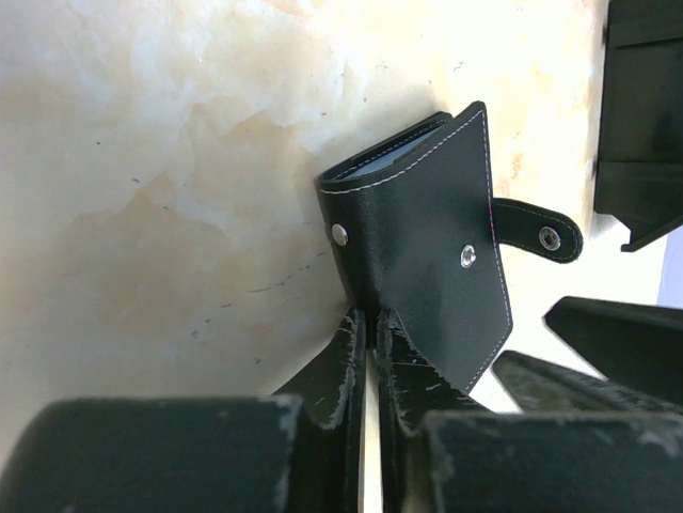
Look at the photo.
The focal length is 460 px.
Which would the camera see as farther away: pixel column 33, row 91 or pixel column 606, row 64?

Pixel column 606, row 64

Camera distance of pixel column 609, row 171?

Roughly 31.6 cm

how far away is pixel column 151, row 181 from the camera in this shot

Roughly 10.1 cm

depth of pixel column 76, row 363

Roughly 9.5 cm

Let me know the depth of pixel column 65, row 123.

Roughly 8.8 cm

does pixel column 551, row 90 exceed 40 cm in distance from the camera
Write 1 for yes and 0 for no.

0

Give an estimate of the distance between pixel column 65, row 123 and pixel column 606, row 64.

Roughly 34.0 cm

